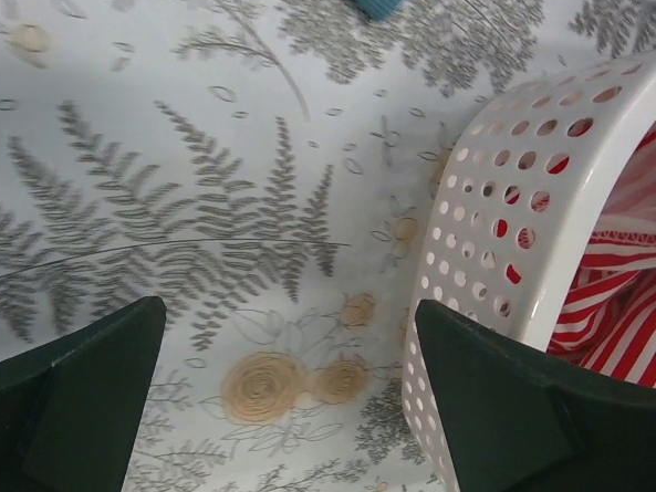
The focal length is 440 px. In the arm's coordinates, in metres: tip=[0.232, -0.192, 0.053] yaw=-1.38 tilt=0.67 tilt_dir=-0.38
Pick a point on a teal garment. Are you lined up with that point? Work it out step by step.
Teal garment: pixel (376, 4)
Going straight down, the gripper lands at: (256, 275)
Gap right in the image ≈ 0.043 m
Gap up in the image ≈ 0.101 m
Image right, in the arm's axes = (cos(yaw), sin(yaw)) = (cos(-1.38), sin(-1.38)) = (0.190, -0.982)
Image up, in the arm's axes = (-sin(yaw), cos(yaw)) = (0.982, 0.190)
Move = gap right · image right + gap up · image up = 0.043 · (0.190, -0.982) + 0.101 · (0.982, 0.190) = (0.107, -0.023) m
New position = tip + move = (0.232, -0.192) + (0.107, -0.023) = (0.339, -0.215) m
Distance to move = √(0.107² + (-0.023)²) = 0.109 m
Lined up (within 0.02 m)? 0.109 ≥ 0.02, so no
